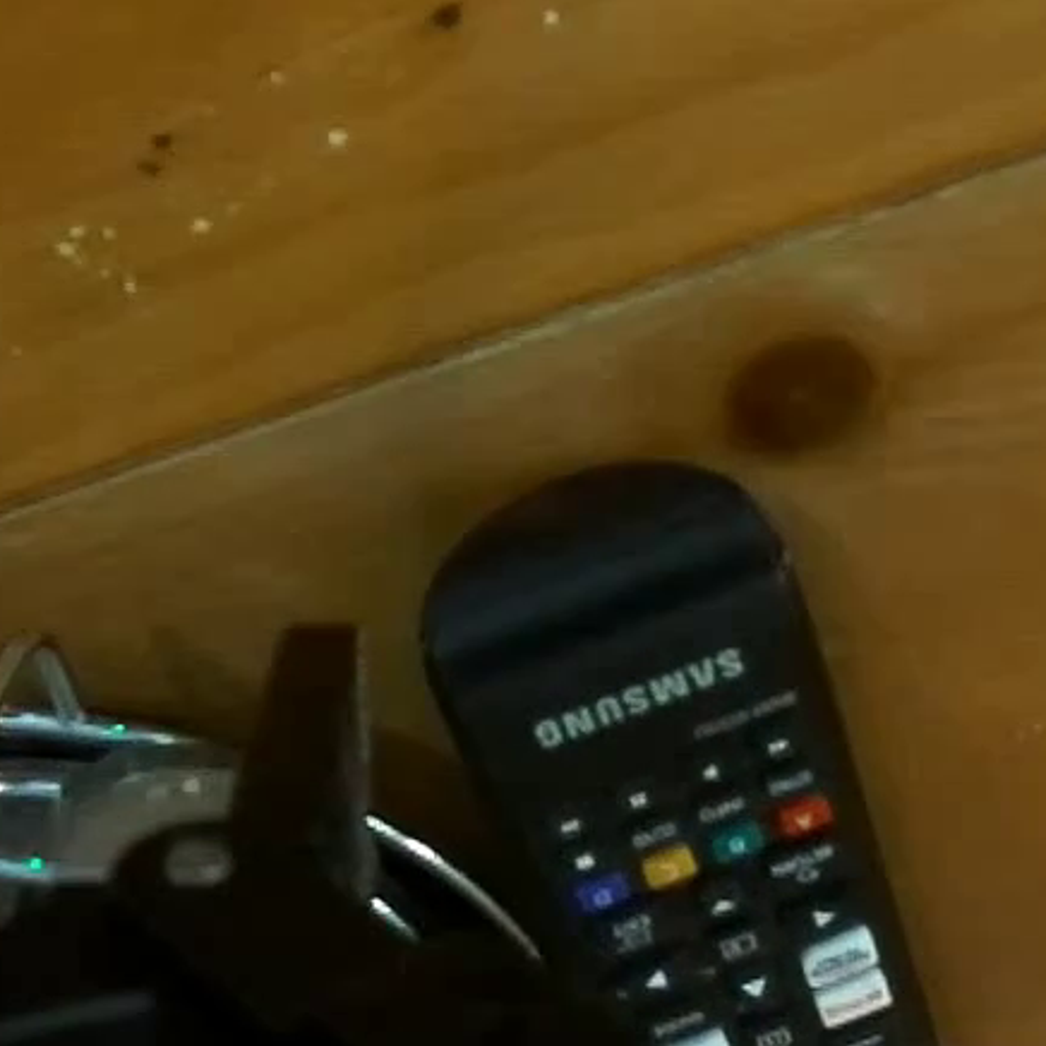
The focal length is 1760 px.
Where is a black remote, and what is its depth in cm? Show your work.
Pixel: (677, 752)
Edges: (501, 837), (844, 736)
Span in pixels = sqrt((844 - 501)^2 + (837 - 736)^2) = 358 px
Physical span: about 4.4 cm
Depth = focal length * physical span / span in pixels = 1760 * 4.4 / 358 = 21.6 cm
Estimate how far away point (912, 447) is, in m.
0.206
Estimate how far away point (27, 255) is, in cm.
19.9
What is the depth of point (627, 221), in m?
0.189
